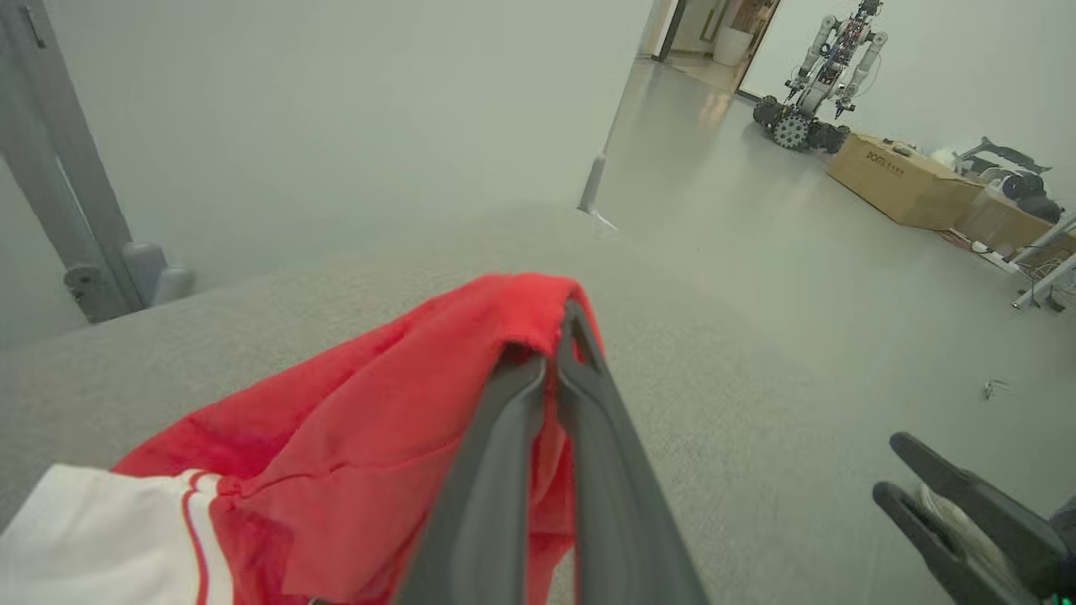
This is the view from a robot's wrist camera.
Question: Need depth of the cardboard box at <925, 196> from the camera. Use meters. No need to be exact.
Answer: Roughly 1.80 meters

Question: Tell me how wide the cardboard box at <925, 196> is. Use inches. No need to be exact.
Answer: Roughly 12 inches

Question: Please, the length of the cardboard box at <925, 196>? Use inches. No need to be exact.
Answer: Roughly 25 inches

